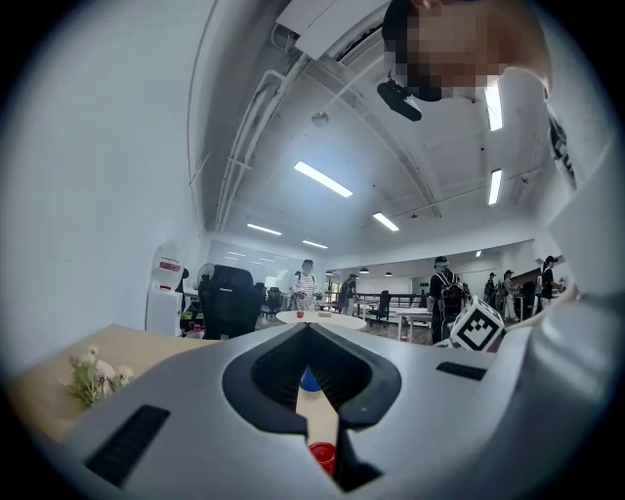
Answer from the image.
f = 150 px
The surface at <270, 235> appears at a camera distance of 5.6 m.
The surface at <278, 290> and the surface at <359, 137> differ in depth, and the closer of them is the surface at <359, 137>.
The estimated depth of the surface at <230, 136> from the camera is 2.0 m.
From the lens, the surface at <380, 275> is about 5.4 m away.
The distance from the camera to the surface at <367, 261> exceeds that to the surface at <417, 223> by 1.0 m.
